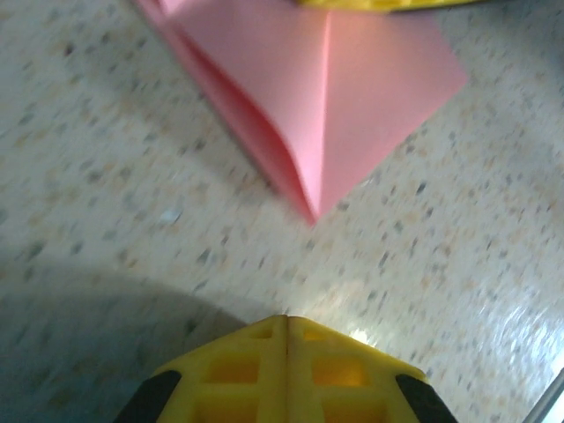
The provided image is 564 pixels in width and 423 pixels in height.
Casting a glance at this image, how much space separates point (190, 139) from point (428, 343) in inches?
3.96

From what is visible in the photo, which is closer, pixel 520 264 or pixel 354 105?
pixel 354 105

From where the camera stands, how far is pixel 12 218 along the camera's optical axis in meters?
0.075

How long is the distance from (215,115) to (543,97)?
155 millimetres

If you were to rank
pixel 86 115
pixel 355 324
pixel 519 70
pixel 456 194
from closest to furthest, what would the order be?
1. pixel 86 115
2. pixel 355 324
3. pixel 456 194
4. pixel 519 70

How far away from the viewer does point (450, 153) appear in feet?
0.426

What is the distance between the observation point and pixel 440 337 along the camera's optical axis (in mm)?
117

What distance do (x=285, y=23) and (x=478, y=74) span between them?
8.8cm

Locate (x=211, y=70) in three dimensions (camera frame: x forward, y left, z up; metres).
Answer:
(0.096, 0.020, 0.040)

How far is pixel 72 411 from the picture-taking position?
7.5 centimetres

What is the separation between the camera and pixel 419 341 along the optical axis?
0.373ft

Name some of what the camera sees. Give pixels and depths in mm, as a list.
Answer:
- sheet (352, 97): 115 mm

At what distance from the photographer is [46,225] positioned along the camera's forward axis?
77mm

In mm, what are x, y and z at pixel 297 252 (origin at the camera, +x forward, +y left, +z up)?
(100, -5, -12)

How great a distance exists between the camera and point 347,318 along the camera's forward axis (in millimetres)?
104

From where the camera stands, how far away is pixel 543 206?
148mm

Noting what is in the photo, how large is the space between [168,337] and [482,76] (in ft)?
0.506

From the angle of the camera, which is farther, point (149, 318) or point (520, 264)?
point (520, 264)
